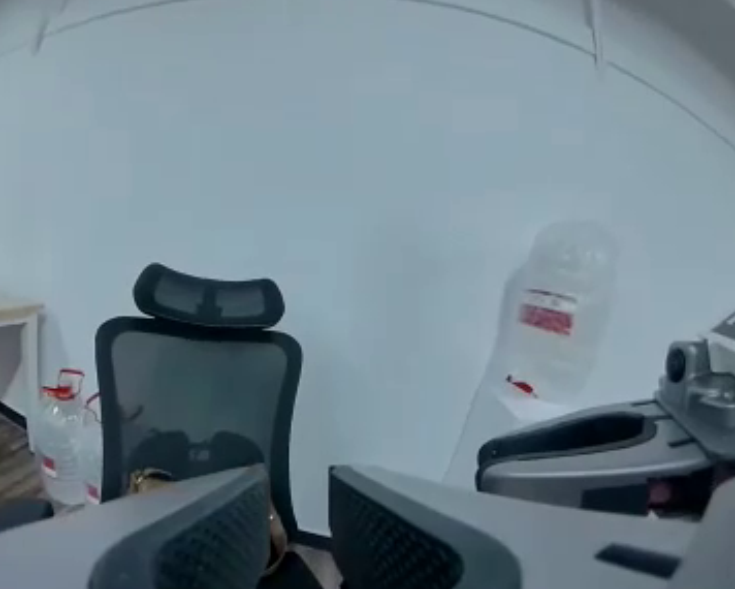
<question>depth of the surface at (403, 447)
(A) 202.7cm
(B) 101.9cm</question>
<answer>(B) 101.9cm</answer>
<question>depth from camera for the surface at (234, 91)
(A) 46.5cm
(B) 92.0cm
(C) 181.8cm</question>
<answer>(B) 92.0cm</answer>
<question>Which is nearer to the camera, would you say: the surface at (298, 581) or the surface at (484, 234)?
(A) the surface at (298, 581)
(B) the surface at (484, 234)</question>
<answer>(A) the surface at (298, 581)</answer>
<question>Which is at less depth: the surface at (234, 195) or the surface at (261, 290)?
(A) the surface at (261, 290)
(B) the surface at (234, 195)</question>
<answer>(A) the surface at (261, 290)</answer>
<question>How far does the surface at (81, 182) sit from the surface at (403, 447)?
(A) 160.1cm
(B) 345.2cm</question>
<answer>(A) 160.1cm</answer>
<question>Let me know the depth of the surface at (81, 182).
(A) 87.9cm
(B) 30.2cm
(C) 17.7cm
(D) 51.5cm</question>
<answer>(A) 87.9cm</answer>
